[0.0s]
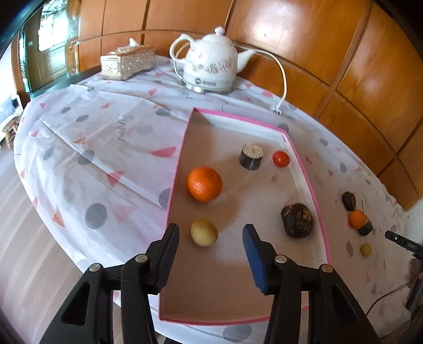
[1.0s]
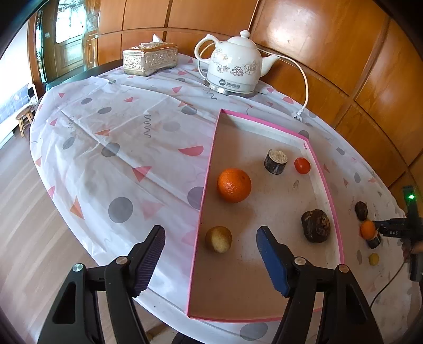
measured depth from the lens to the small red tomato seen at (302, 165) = 0.240 m
